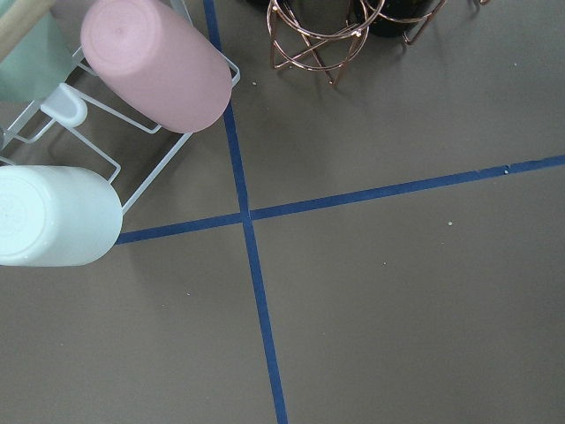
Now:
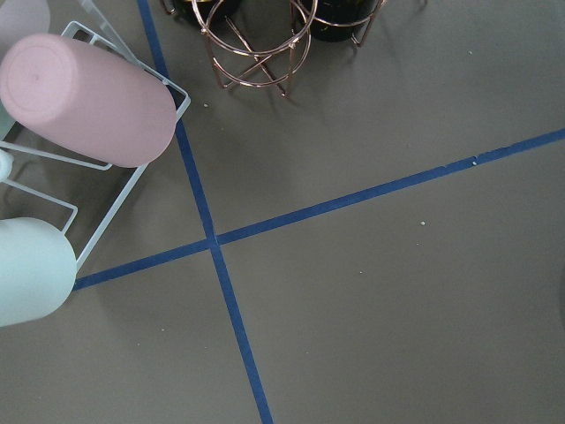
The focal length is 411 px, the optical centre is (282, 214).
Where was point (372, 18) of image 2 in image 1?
[428, 19]
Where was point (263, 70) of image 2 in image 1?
[314, 55]
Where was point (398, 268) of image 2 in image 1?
[420, 264]
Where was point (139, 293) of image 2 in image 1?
[169, 257]
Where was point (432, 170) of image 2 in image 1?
[464, 173]
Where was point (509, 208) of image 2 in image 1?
[534, 218]
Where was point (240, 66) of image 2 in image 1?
[292, 49]
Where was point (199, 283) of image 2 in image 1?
[228, 254]
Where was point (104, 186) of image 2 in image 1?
[147, 150]
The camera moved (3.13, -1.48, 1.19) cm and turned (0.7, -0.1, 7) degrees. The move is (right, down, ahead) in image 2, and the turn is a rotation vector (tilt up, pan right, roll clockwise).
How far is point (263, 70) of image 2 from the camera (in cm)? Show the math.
Match in image 1: (314, 55)
Lens distortion: small
With the camera's turn undone = (314, 55) rotated by (-0.7, 0.1, -7) degrees = (295, 58)
Shift in x = 295 − 263 = 32 px
Pixels from centre = 295 − 282 = 13 px
Depth = (focal length × move right − pixels from centre × move ahead) ÷ shift = (411 × 3.13 − 13 × 1.19) ÷ 32 = (1286.43 − 15.47) ÷ 32 = 1270.96 ÷ 32 = 39.7 cm
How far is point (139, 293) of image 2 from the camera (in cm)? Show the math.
Match in image 1: (169, 257)
Lens distortion: small
With the camera's turn undone = (169, 257) rotated by (-0.7, 0.1, -7) degrees = (176, 275)
Shift in x = 176 − 139 = 37 px
Pixels from centre = 176 − 282 = -106 px
Depth = (focal length × move right − pixels from centre × move ahead) ÷ shift = (411 × 3.13 − (-106) × 1.19) ÷ 37 = (1286.43 − (-126.14)) ÷ 37 = 1412.57 ÷ 37 = 38.2 cm
